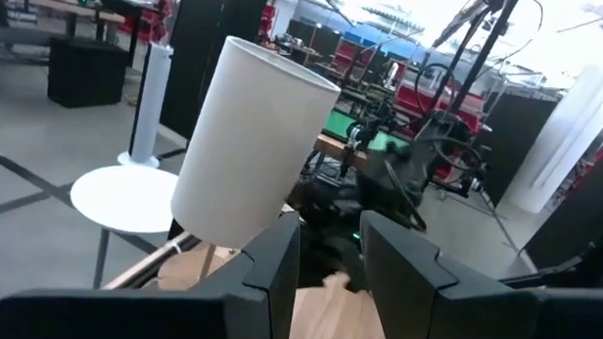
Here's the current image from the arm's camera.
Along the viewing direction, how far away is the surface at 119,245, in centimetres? about 171.8 centimetres
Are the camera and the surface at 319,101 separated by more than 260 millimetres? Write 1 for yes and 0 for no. 1
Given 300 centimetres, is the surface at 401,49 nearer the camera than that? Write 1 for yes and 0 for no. 0
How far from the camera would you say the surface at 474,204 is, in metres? about 4.502 metres
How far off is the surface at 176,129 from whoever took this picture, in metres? about 3.147 metres
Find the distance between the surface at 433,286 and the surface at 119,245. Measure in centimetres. about 198.1 centimetres
